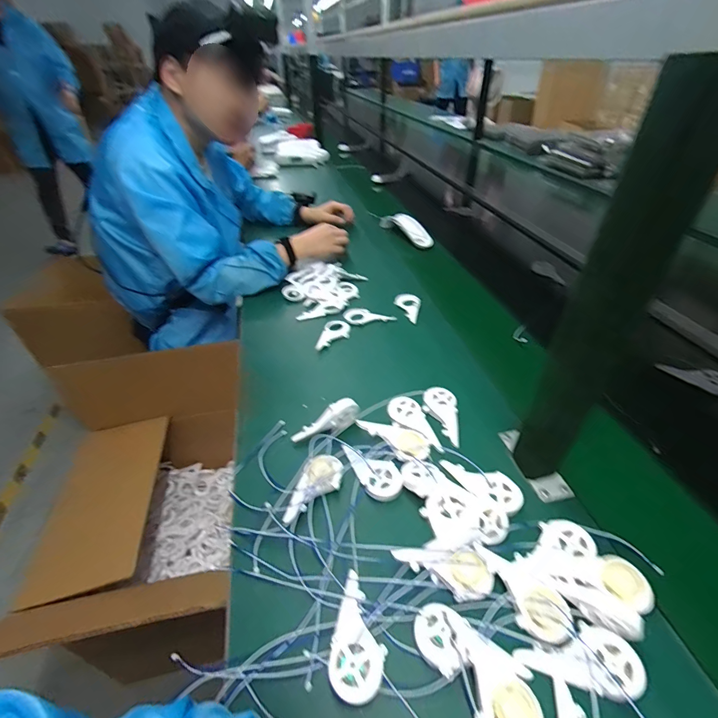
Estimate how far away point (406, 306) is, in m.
0.763
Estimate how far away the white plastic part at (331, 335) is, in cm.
68.9
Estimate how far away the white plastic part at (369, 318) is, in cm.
73.9
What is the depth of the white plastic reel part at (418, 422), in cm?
52.2
